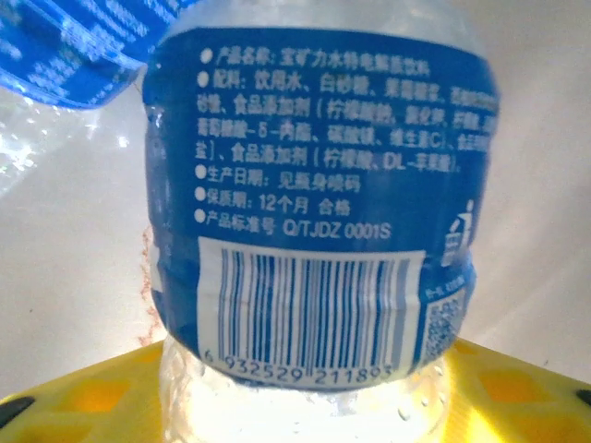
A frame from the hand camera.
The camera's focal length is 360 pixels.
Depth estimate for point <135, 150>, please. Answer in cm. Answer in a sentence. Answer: Relative to the camera, point <135, 150> sits at a depth of 11.1 cm.
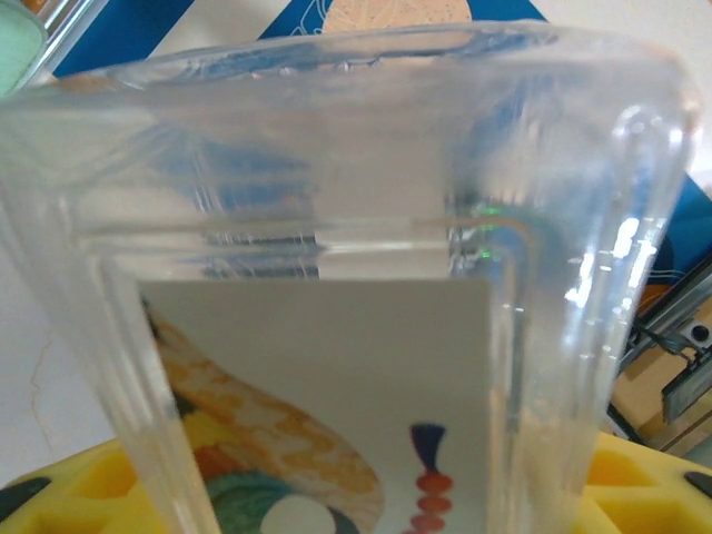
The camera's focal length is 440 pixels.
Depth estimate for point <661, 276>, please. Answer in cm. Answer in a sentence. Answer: Relative to the camera, point <661, 276> sits at a depth of 74.0 cm.
